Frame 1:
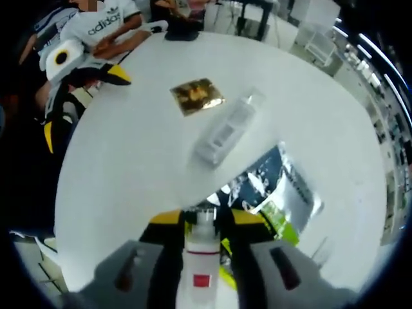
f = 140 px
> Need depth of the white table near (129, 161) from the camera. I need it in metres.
0.143 m.
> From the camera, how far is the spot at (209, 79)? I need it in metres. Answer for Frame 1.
0.200 m.
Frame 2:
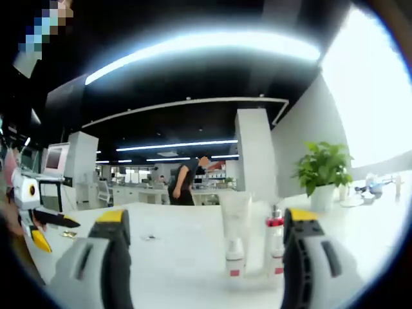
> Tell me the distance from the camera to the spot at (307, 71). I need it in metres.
1.596 m.
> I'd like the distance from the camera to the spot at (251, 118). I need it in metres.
3.016 m.
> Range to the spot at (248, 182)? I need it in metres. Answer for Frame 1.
0.139 m.
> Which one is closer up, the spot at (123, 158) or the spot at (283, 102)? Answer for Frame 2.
The spot at (283, 102).
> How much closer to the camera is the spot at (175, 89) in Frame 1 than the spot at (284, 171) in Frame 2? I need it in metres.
2.826 m.
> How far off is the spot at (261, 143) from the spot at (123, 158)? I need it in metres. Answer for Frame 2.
4.835 m.
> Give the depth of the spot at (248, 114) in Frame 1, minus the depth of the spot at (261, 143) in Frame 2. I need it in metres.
-2.717 m.
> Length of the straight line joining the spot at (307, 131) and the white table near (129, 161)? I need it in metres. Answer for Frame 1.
0.263 m.
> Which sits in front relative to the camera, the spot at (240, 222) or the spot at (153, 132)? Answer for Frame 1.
The spot at (240, 222).
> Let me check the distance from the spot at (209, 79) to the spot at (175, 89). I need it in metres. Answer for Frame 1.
0.059 m.
